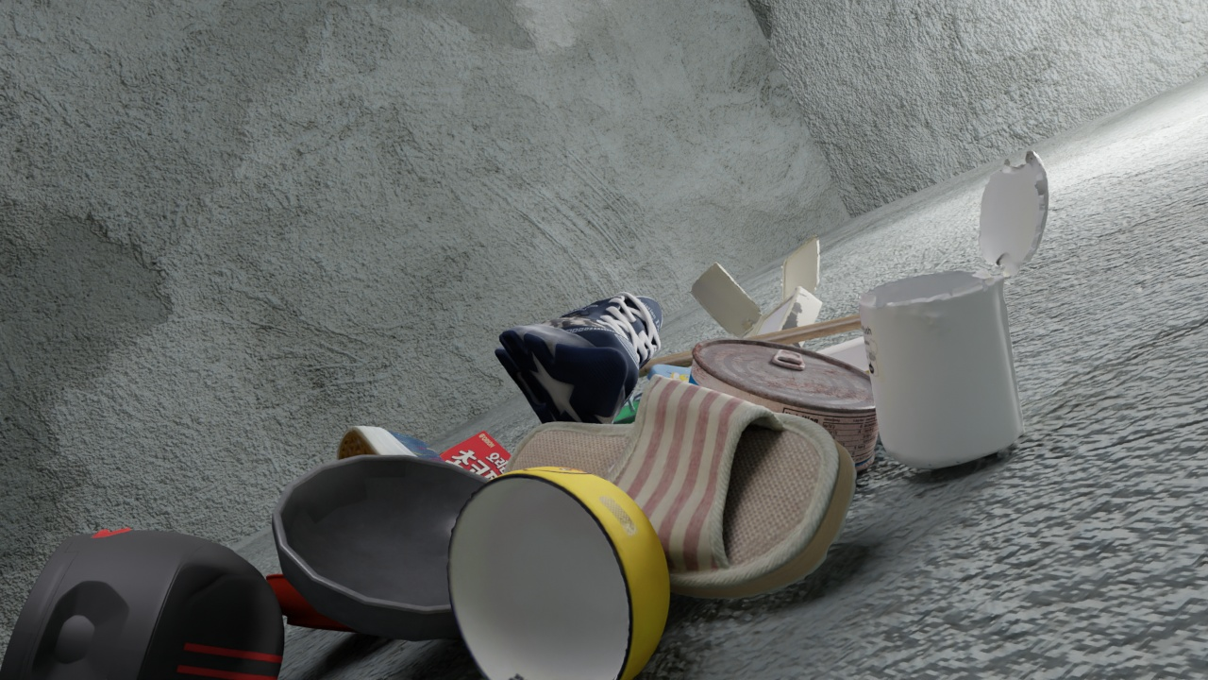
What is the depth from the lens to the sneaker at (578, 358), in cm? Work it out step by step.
Edge pixels: (496, 348), (659, 348)
Actual size across the view ~ 13.0 cm
Apparent size = 659 - 496 = 163 px
Focal length ~ 870 px
Distance = focal length * actual size / apparent size = 870 * 13.0 / 163 = 69.4 cm
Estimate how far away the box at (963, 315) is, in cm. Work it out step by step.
Edge pixels: (1007, 159), (971, 462)
Actual size across the view ~ 17.1 cm
Apparent size = sqrt((1007 - 971)**2 + (462 - 159)**2) = 305 px
Distance = focal length * actual size / apparent size = 870 * 17.1 / 305 = 48.8 cm
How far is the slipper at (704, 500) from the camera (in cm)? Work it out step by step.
Edge pixels: (510, 469), (855, 469)
Actual size across the view ~ 20.0 cm
Apparent size = 855 - 510 = 345 px
Distance = focal length * actual size / apparent size = 870 * 20.0 / 345 = 50.4 cm
